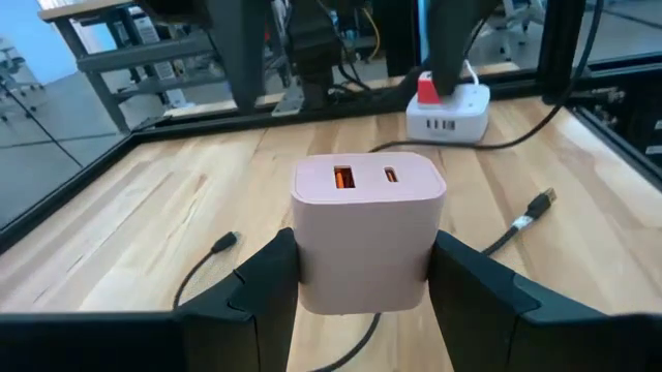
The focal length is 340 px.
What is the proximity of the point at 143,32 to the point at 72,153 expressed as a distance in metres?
1.08

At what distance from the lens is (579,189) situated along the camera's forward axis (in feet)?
1.05

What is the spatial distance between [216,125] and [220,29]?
0.52 metres

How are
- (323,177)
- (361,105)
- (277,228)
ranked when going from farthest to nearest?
(361,105), (277,228), (323,177)

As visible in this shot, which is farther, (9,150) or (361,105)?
(9,150)

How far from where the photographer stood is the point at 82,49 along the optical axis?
2016 mm

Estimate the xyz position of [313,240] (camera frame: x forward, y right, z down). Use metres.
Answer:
(0.091, -0.005, 0.014)

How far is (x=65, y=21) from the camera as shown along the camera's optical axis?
6.274 feet

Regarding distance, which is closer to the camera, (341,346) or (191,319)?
(191,319)

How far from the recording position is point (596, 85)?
0.47 metres

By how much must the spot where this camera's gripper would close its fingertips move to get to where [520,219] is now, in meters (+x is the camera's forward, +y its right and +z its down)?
(0.184, 0.155, 0.008)

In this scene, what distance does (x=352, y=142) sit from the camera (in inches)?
19.00

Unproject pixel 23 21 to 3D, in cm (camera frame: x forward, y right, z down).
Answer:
(350.8, -327.4, -177.2)

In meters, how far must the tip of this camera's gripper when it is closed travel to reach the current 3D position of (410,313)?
0.17

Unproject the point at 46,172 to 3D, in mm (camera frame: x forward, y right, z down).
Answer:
(2381, -2069, -122)

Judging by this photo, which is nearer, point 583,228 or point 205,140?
point 583,228

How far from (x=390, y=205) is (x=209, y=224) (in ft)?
1.11

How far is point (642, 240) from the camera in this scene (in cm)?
25.9

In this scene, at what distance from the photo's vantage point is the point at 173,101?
9.230 feet

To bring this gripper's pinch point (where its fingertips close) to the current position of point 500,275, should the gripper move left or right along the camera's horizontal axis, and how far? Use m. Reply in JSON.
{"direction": "right", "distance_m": 0.026}

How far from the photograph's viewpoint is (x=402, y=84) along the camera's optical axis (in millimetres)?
525

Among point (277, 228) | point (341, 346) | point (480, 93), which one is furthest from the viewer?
point (480, 93)

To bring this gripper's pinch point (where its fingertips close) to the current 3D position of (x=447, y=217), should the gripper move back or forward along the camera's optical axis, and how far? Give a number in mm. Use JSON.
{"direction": "forward", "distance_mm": 214}

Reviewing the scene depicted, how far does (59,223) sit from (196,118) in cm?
29.1

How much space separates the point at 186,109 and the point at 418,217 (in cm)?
75.6

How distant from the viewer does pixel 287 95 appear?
627mm

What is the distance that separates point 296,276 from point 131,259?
1.109ft
